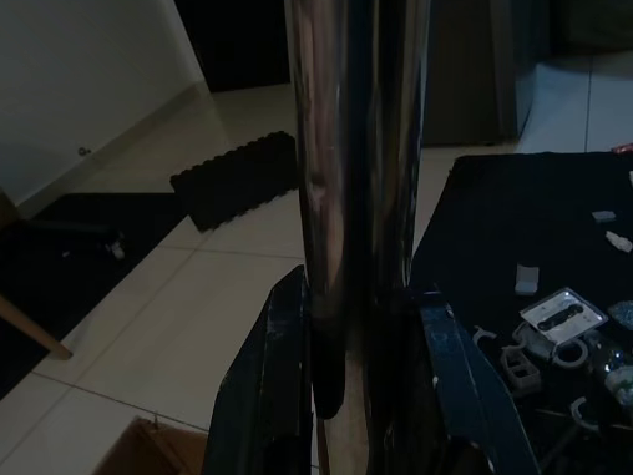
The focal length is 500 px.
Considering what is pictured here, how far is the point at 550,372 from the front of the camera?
907 millimetres

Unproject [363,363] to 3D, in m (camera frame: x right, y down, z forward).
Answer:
(0.008, 0.021, 0.084)

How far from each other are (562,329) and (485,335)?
0.470 ft

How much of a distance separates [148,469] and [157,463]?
19 mm

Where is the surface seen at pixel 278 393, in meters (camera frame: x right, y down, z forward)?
(-0.005, 0.021, 0.068)

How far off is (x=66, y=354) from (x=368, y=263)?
1442 mm

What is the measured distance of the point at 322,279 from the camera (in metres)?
0.08

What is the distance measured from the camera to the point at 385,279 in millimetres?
80

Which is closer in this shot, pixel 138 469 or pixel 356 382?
pixel 356 382

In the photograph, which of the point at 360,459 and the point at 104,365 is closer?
the point at 360,459

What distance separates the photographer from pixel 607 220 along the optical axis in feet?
3.86

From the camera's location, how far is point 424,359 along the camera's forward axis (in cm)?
7.7

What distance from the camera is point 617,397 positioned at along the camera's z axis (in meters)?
0.81

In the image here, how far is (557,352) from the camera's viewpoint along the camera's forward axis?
0.93m

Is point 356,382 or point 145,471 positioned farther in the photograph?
point 145,471

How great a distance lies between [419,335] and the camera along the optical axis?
83 millimetres

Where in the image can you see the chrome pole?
(358, 170)

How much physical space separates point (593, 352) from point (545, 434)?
0.18 metres
